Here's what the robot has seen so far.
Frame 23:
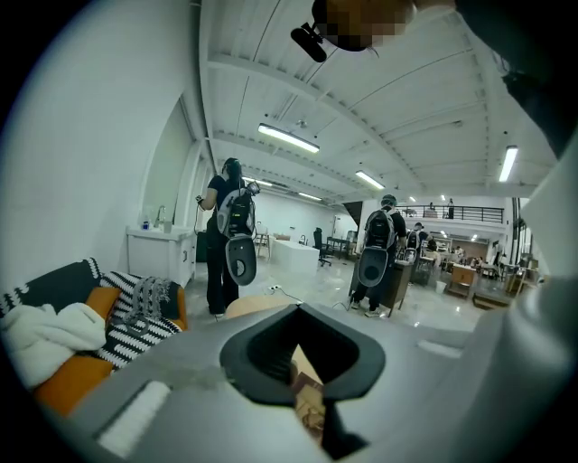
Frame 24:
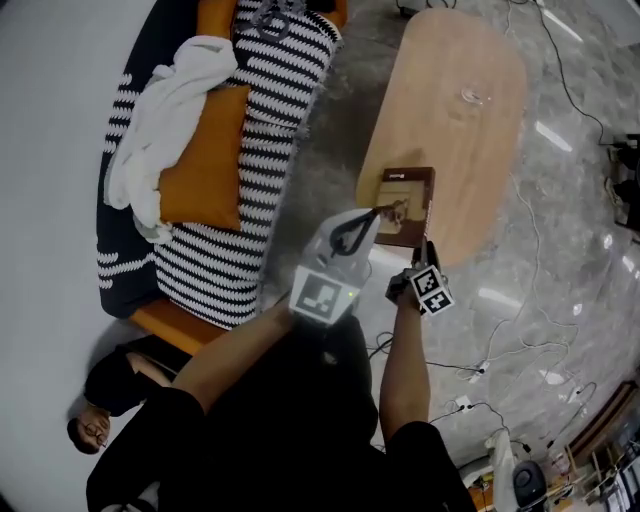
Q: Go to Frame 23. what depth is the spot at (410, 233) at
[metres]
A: 2.68 metres.
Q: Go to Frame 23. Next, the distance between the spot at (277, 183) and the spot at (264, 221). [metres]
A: 1.34 metres.
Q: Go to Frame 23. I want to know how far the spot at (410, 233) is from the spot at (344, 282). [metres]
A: 2.04 metres.
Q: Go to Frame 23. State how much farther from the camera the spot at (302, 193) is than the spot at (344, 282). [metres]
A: 1.76 metres.
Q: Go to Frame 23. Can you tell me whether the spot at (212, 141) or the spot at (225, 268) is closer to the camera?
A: The spot at (225, 268).
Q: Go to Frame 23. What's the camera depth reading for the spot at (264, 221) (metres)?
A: 4.26 metres.
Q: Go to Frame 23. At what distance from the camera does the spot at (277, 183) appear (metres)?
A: 4.29 metres.
